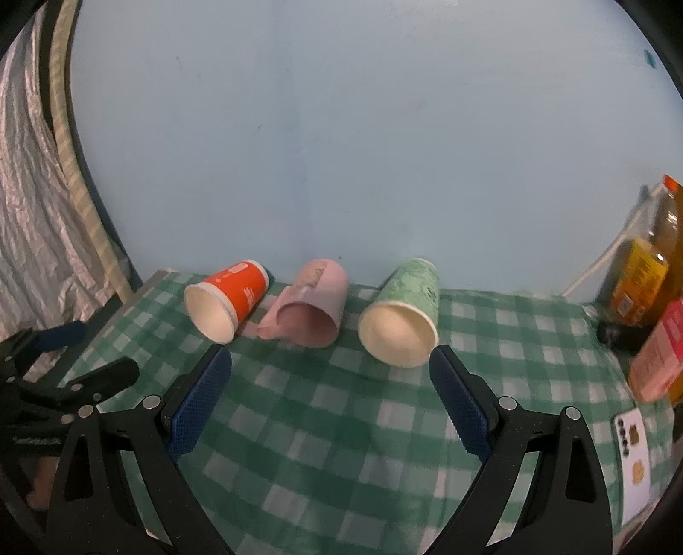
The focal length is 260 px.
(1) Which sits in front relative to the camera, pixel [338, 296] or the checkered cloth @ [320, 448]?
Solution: the checkered cloth @ [320, 448]
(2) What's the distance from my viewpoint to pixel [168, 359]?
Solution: 297 millimetres
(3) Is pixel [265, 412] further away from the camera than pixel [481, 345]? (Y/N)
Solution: N
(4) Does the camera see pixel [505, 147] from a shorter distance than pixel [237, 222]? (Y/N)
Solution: Y
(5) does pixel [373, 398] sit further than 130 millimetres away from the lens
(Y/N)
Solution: Y
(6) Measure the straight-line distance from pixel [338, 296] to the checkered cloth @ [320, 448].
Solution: 169 millimetres
